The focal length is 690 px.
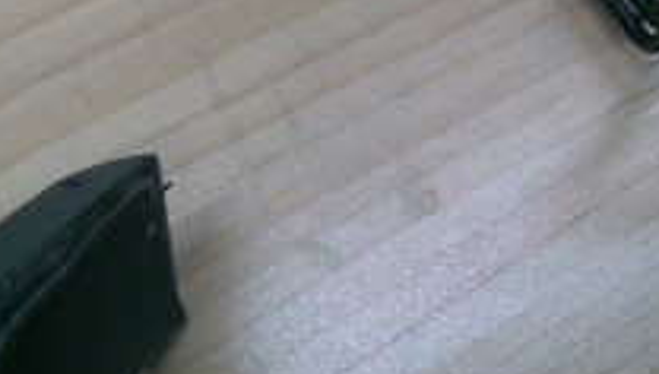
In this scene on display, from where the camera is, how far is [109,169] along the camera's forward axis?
8.3 centimetres

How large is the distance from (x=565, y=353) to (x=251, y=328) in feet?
0.145

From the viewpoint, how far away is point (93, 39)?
123 millimetres

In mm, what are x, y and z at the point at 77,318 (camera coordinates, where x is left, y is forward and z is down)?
(24, 72, 13)

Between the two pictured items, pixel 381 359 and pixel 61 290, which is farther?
pixel 381 359

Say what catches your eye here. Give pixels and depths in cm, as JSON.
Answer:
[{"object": "table", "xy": [365, 236], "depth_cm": 10.4}]

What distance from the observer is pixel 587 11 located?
111 millimetres

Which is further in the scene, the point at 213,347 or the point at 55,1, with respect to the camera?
the point at 55,1

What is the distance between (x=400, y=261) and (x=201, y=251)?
30 mm

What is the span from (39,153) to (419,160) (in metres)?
0.060

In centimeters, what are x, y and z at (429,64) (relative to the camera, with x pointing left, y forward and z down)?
(-1.7, 11.2, -2.0)

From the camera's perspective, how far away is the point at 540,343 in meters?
0.094

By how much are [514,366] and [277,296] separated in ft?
0.115

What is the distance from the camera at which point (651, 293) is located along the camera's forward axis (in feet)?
0.307

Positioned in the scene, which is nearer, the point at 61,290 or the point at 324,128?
the point at 61,290

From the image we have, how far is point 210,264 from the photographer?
0.348 ft

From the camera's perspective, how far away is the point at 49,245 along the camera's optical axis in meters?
0.069

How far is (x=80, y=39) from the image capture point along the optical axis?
0.404 ft
